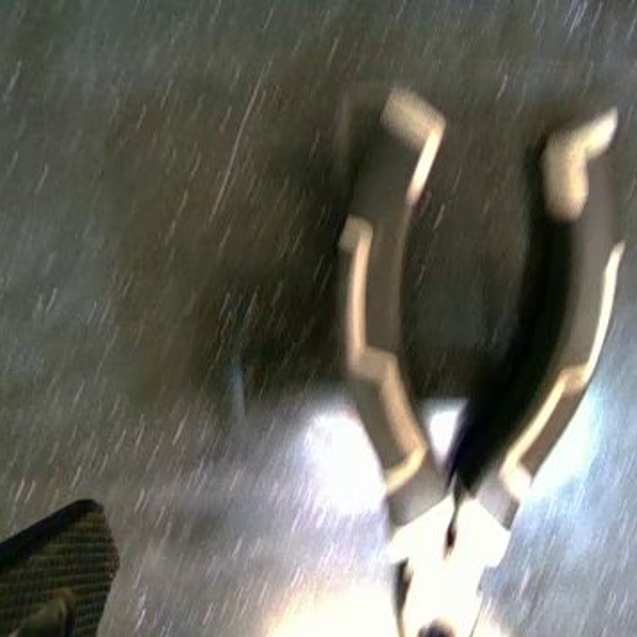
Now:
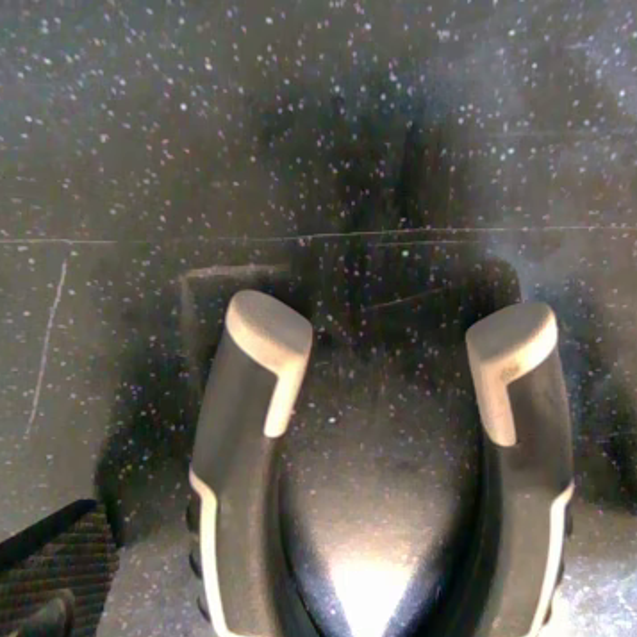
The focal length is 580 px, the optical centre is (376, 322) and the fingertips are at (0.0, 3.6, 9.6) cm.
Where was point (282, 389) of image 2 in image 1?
[426, 155]
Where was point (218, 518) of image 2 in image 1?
[372, 246]
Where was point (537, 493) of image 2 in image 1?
[601, 238]
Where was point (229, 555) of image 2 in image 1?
[375, 278]
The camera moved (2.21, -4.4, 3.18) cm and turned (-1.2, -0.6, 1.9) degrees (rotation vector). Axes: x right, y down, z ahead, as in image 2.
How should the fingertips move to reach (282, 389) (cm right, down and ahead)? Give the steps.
In image 1: (426, 155)
Lens distortion: small
With the camera's turn undone = (426, 155) rotated by (1.2, 0.6, -1.9) degrees = (427, 140)
Shift in y = 140 − 389 = -249 px
Pixels from centre = 140 − 322 = -182 px
Depth = (focal length × move down − pixels from centre × move ahead) / shift = (580 × (-4.4) − (-182) × 3.18) / (-249) = (-2552 − (-578.76)) / (-249) = -1973.24 / (-249) = 7.9 cm
Right of the camera = (x − centre x) × depth / focal length = (282 − 376) × 7.9 / 580 = -1.3 cm
Down from the camera = (y − centre y) × depth / focal length = (389 − 322) × 7.9 / 580 = 0.9 cm
Offset = (right, down, depth) − fingertips = (-1.3, 0.9, 7.9) − (0.0, 3.6, 9.6) = (-1.3, -2.7, -1.7) cm
Would the fingertips close on that exact spot? no
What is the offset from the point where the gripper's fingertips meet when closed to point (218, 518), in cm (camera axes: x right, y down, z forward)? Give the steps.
In image 1: (372, 246)
Lens distortion: small
With the camera's turn undone = (372, 246) rotated by (1.2, 0.6, -1.9) degrees = (375, 234)
Shift in y = 234 − 518 = -284 px
Pixels from centre = 234 − 322 = -88 px
Depth = (focal length × move down − pixels from centre × move ahead) / shift = (580 × (-4.4) − (-88) × 3.18) / (-284) = (-2552 − (-279.84)) / (-284) = -2272.16 / (-284) = 8.0 cm
Right of the camera = (x − centre x) × depth / focal length = (218 − 376) × 8.0 / 580 = -2.2 cm
Down from the camera = (y − centre y) × depth / focal length = (518 − 322) × 8.0 / 580 = 2.7 cm
Offset = (right, down, depth) − fingertips = (-2.2, 2.7, 8.0) − (0.0, 3.6, 9.6) = (-2.2, -0.9, -1.6) cm
Would the fingertips close on that exact spot? maybe
